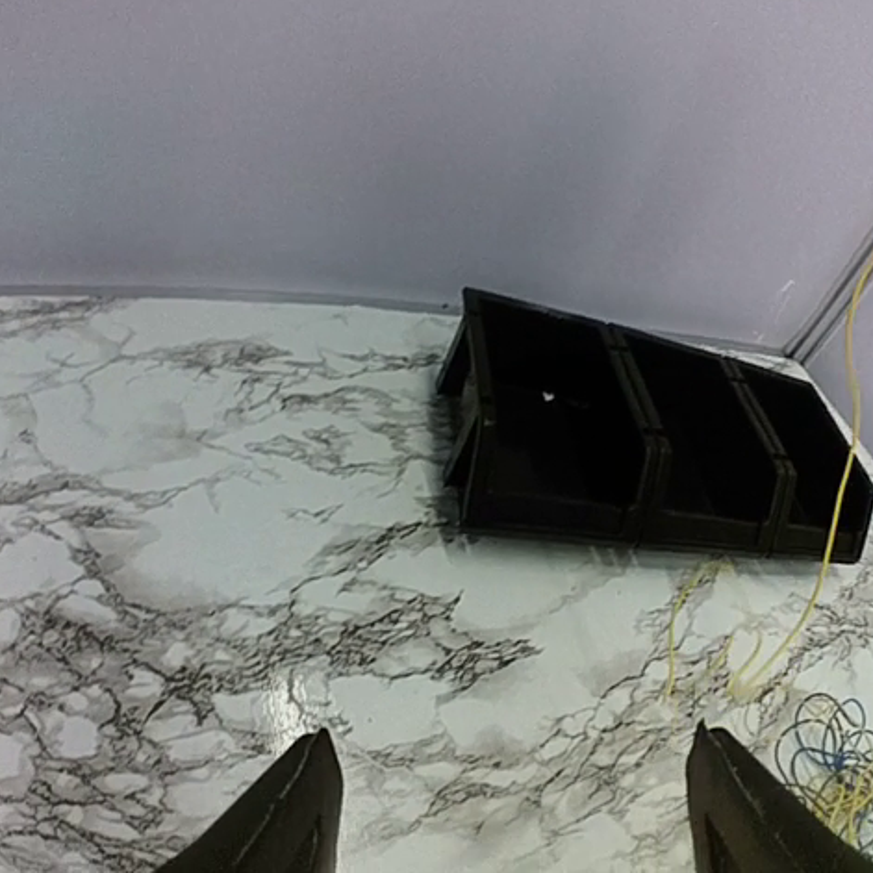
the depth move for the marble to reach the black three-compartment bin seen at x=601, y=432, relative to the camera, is farther
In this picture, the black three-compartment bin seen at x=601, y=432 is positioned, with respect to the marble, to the right.
